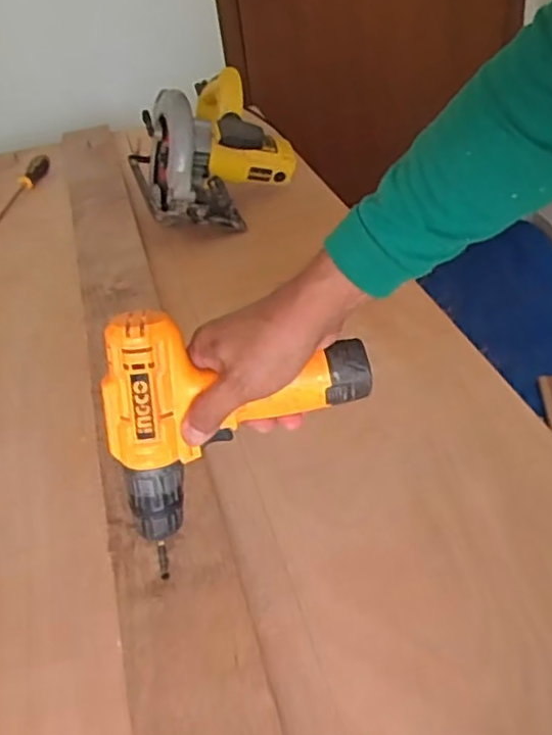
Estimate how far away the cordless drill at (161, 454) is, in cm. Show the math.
Edges: (101, 390), (372, 390)
Actual span ≈ 21.5 cm
Apparent span = 372 − 101 = 271 px
Focal length ≈ 670 px
Distance from the camera = focal length × actual span / apparent span = 670 × 21.5 / 271 = 53.2 cm
